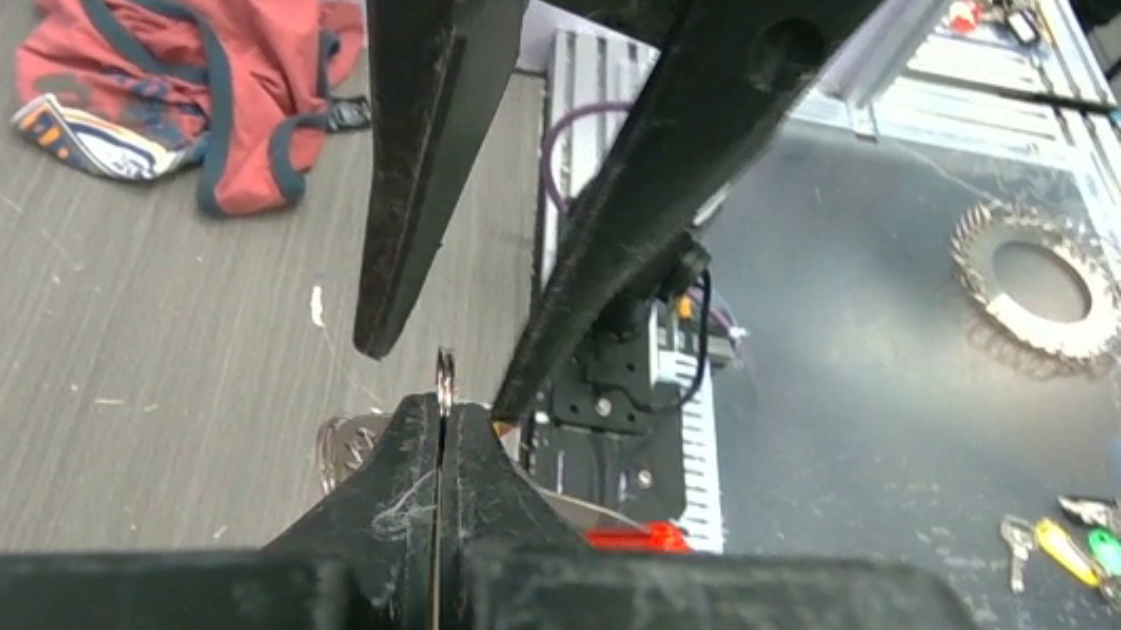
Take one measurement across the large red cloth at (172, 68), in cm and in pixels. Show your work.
True size ≈ 22.9 cm
Opposite edges: (40, 23), (323, 121)
Size in the image = √((323 - 40)² + (121 - 23)²) = 299 px
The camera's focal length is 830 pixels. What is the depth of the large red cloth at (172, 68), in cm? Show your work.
Depth = focal length · true size / size in the image = 830 · 22.9 / 299 = 63.6 cm
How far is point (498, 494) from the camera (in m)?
0.098
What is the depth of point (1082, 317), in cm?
67.4
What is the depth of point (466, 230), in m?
0.640
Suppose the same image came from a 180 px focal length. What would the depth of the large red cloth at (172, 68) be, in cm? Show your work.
Depth = focal length · true size / size in the image = 180 · 22.9 / 299 = 13.8 cm
